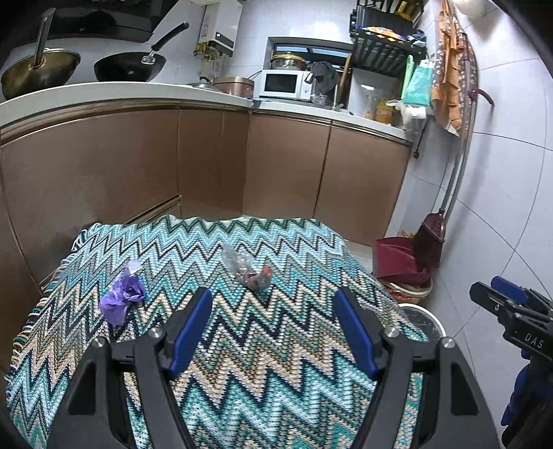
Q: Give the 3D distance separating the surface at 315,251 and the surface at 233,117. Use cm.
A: roughly 81.7 cm
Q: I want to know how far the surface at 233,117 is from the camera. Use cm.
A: Estimated at 93.0 cm.
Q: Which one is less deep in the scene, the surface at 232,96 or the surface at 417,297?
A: The surface at 417,297 is closer to the camera.
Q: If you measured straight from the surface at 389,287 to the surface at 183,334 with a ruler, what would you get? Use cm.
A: The distance is about 73.7 cm.
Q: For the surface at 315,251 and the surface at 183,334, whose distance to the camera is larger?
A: The surface at 315,251.
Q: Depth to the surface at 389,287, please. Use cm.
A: Depth: 64.3 cm.
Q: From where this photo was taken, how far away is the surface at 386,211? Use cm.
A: Its depth is about 111.1 cm.
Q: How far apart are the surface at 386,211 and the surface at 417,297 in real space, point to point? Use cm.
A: Looks like 62.4 cm.
